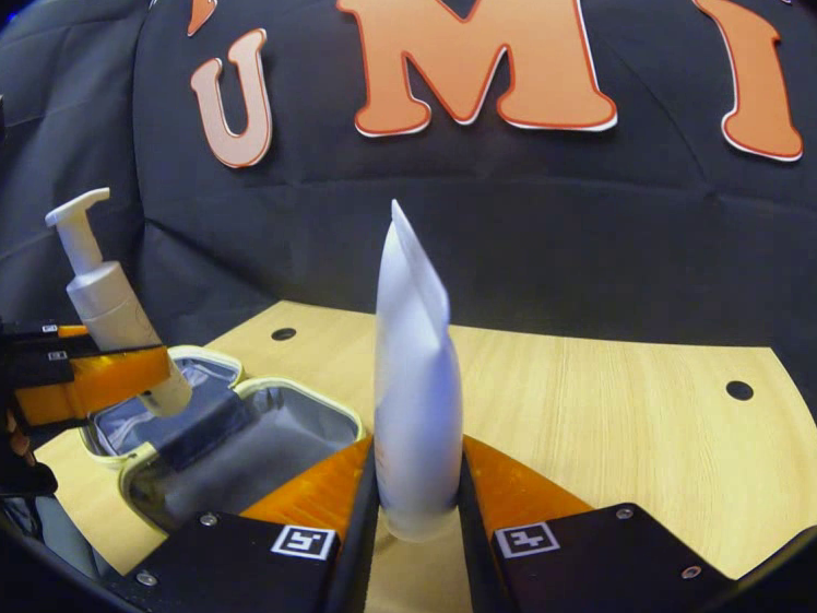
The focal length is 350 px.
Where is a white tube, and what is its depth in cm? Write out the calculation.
Location: (418, 419)
Edges: (375, 370), (458, 370)
Size in pixels = 458 - 375 = 83 px
Actual size ≈ 2.3 cm
Distance = focal length · actual size / size in pixels = 350 · 2.3 / 83 = 9.7 cm
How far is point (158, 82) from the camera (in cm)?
54.9
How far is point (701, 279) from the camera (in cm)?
38.7
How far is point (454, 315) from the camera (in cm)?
61.2
